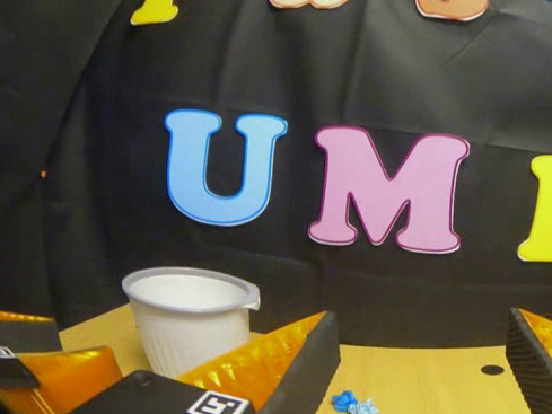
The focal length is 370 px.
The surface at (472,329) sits 75 cm from the camera.
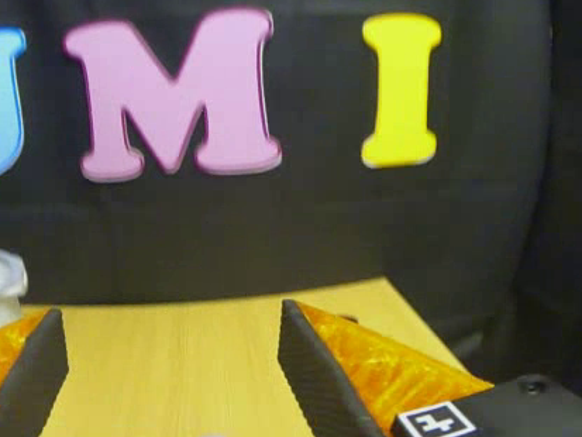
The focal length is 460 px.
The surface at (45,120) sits 47 cm from the camera.
